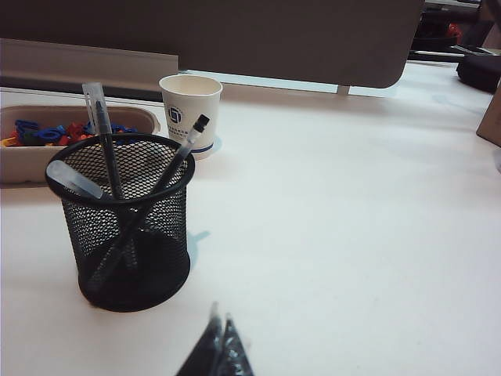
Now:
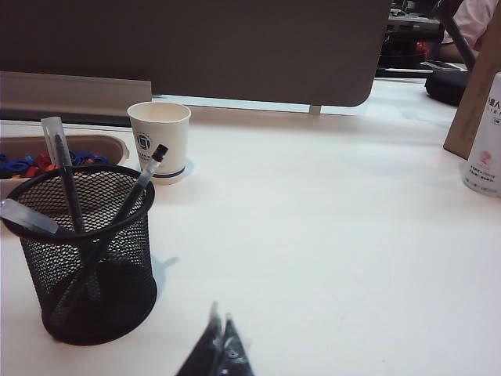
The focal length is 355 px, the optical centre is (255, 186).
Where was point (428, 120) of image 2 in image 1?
[460, 105]
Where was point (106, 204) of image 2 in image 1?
[143, 174]
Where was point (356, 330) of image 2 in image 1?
[390, 312]
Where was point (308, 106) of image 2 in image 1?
[335, 87]
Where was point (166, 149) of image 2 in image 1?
[208, 119]
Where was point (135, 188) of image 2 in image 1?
[176, 158]
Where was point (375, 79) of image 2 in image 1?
[407, 61]
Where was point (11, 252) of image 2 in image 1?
[48, 218]
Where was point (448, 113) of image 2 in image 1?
[480, 99]
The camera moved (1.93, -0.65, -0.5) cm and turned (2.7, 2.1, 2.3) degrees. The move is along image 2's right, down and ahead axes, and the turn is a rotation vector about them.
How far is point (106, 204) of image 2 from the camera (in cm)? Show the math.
In image 1: (143, 174)
Lens distortion: small
Corrected for the turn = (143, 174) rotated by (-2.7, -2.1, -2.3) degrees = (128, 196)
Disparity in x = 128 - 106 = 22 px
Pixels from centre = 128 - 255 = -127 px
Depth = (focal length * move right - pixels from centre * move ahead) / disparity = (355 * 1.93 - (-127) * (-0.5)) / 22 = (685.15 - 63.5) / 22 = 621.65 / 22 = 28.3 cm
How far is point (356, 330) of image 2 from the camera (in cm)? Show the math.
In image 1: (390, 312)
Lens distortion: small
Corrected for the turn = (390, 312) rotated by (-2.7, -2.1, -2.3) degrees = (383, 324)
Disparity in x = 383 - 356 = 27 px
Pixels from centre = 383 - 255 = 128 px
Depth = (focal length * move right - pixels from centre * move ahead) / disparity = (355 * 1.93 - 128 * (-0.5)) / 27 = (685.15 - (-64)) / 27 = 749.15 / 27 = 27.7 cm
